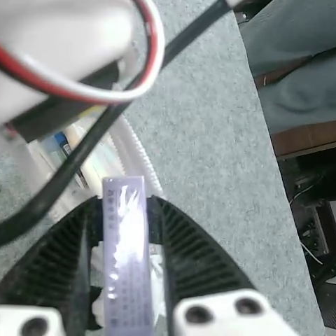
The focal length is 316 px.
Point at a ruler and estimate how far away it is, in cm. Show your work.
Position in the image: (126, 266)
Endpoints: (103, 256), (149, 255)
Size in pixels = √((149 − 103)² + (256 − 255)²) = 46 px
Actual size ≈ 1.8 cm
Distance from the camera = focal length × actual size / size in pixels = 316 × 1.8 / 46 = 12.4 cm
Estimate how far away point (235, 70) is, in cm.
45.5
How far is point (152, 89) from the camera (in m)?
0.368
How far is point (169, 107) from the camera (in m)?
0.377
